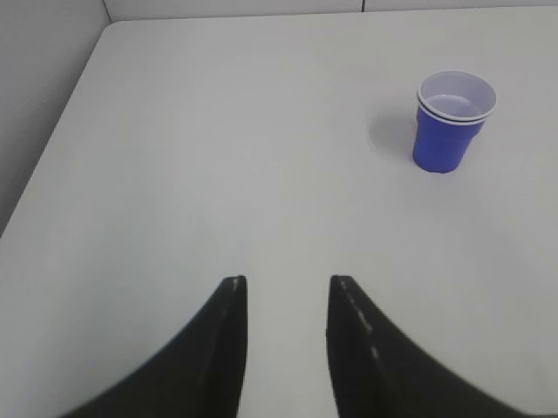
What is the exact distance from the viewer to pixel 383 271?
0.392m

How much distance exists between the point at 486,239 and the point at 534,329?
0.288 feet

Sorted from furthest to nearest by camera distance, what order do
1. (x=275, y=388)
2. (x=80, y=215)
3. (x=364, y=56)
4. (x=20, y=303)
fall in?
(x=364, y=56) > (x=80, y=215) > (x=20, y=303) > (x=275, y=388)

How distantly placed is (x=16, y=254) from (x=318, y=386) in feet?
1.021

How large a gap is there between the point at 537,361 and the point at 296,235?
8.74 inches

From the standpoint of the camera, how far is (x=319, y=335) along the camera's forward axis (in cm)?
35.8

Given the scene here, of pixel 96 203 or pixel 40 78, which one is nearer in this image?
pixel 96 203

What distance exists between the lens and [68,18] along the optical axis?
1.933ft

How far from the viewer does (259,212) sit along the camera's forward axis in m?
0.439

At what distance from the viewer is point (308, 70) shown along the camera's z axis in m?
0.588

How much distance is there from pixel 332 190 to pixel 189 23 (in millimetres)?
396

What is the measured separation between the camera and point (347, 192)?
1.479 ft

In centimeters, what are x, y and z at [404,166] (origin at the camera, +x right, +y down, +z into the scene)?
(13.8, -3.1, 47.1)

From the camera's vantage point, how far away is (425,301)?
0.373 m

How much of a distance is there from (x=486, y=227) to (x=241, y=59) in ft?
1.273

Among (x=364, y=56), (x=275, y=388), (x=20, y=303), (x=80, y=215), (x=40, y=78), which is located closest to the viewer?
(x=275, y=388)

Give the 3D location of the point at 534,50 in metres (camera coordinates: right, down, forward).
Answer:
(0.349, -0.198, 0.591)

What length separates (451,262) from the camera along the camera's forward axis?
39.5cm

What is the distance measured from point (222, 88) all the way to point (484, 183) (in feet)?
1.111

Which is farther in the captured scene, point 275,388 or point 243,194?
point 243,194

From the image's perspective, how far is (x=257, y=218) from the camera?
1.428ft

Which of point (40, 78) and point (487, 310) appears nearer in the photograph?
point (487, 310)

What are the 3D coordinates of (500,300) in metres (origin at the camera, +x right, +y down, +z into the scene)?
(0.189, 0.091, 0.370)
